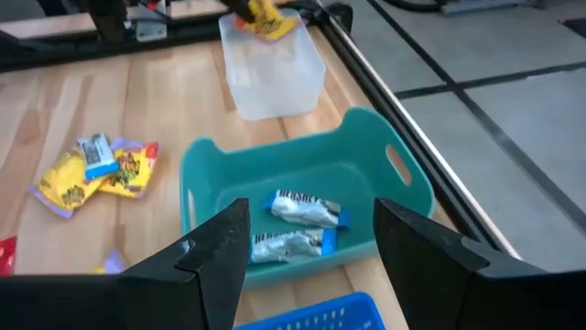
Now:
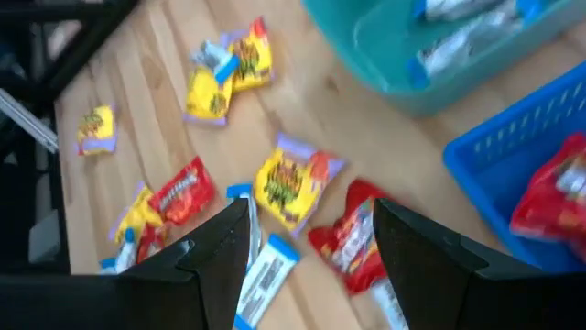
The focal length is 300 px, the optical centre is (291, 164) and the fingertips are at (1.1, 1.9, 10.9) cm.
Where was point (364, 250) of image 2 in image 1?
out of view
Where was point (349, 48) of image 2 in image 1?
[208, 207]
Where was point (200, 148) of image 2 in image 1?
[25, 229]
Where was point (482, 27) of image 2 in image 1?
[297, 239]
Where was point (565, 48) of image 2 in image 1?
[341, 278]
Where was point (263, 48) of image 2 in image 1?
[145, 168]
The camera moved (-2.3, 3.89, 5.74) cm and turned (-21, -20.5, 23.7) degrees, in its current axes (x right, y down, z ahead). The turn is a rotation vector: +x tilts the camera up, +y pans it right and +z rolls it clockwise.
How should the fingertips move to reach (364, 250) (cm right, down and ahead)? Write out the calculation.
In image 1: out of view, so can't triangulate
Depth by eye ≈ 21.5 cm
Right of the camera = (x - centre x) · depth / focal length = (364 - 291) · 21.5 / 300 = 5.2 cm
Down from the camera = (y - centre y) · depth / focal length = (250 - 164) · 21.5 / 300 = 6.2 cm
Offset = (right, down, depth) - fingertips = (5.2, 6.2, 21.5) - (1.1, 1.9, 10.9) = (4.1, 4.3, 10.6) cm
Between the fingers? no
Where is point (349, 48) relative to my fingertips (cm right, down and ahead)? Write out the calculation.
In image 1: (208, 207)
Lens distortion: small
Corrected for the turn = (208, 207) rotated by (21, 20.5, -23.7) degrees = (316, 105)
Parallax in y = 105 - 48 = 57 px
Pixels from centre = 105 - 164 = -59 px
Depth = (focal length · move down - pixels from centre · move ahead) / parallax = (300 · 3.89 - (-59) · 5.74) / 57 = (1167 - (-338.66)) / 57 = 1505.66 / 57 = 26.4 cm
Right of the camera = (x - centre x) · depth / focal length = (349 - 291) · 26.4 / 300 = 5.1 cm
Down from the camera = (y - centre y) · depth / focal length = (48 - 164) · 26.4 / 300 = -10.2 cm
Offset = (right, down, depth) - fingertips = (5.1, -10.2, 26.4) - (1.1, 1.9, 10.9) = (4.0, -12.1, 15.5) cm
Between the fingers? no
